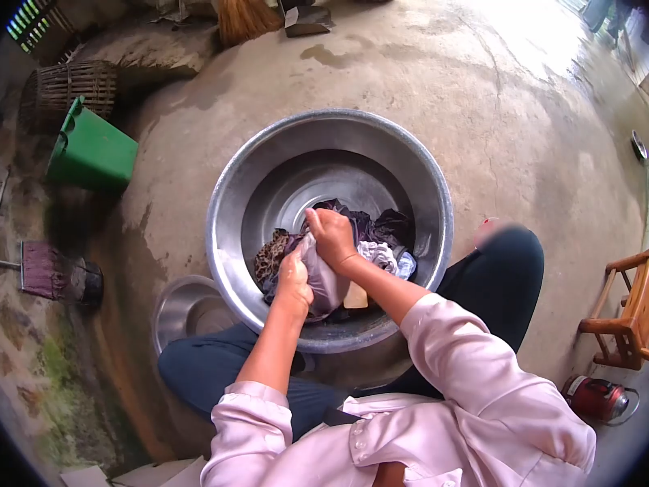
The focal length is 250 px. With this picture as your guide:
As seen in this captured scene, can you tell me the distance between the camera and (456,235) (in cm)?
71.0

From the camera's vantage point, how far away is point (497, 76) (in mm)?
794

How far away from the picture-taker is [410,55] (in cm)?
88.7

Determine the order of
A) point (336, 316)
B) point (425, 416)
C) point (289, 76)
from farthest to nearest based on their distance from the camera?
point (289, 76)
point (336, 316)
point (425, 416)

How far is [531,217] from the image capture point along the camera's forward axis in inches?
26.46

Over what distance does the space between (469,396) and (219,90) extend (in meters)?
1.437

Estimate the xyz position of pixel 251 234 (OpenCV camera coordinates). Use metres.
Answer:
(-0.239, -0.029, 0.799)

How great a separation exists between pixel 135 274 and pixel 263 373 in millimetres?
928

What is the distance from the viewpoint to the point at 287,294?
39.0cm

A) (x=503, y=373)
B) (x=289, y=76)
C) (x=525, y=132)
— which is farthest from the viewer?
(x=289, y=76)

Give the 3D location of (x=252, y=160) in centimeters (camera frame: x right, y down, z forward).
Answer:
(-22.2, -24.8, 70.7)

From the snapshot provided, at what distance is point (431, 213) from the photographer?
64.9cm

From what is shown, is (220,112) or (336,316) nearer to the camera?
(336,316)

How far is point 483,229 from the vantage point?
2.150 ft

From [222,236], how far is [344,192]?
1.300ft

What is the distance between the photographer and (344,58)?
0.945m

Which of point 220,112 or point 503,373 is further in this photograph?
point 220,112

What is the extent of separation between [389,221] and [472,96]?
0.708 m

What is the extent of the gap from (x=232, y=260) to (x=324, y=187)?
0.363 metres

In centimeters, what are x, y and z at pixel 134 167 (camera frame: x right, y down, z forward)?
(-106.5, -40.4, 104.6)

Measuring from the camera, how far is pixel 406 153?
60.9 centimetres

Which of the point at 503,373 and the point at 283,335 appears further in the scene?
the point at 283,335

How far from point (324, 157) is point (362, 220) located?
262 millimetres
